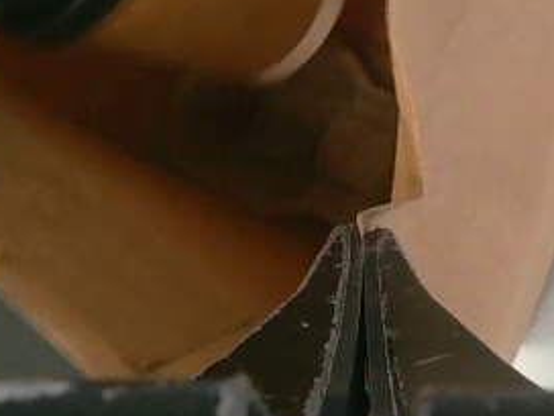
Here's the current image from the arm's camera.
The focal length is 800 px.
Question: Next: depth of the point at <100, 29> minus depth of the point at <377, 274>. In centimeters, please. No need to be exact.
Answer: Approximately 10 cm.

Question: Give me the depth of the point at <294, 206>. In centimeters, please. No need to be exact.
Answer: Approximately 44 cm.

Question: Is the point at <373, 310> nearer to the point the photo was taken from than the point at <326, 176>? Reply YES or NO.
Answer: YES.

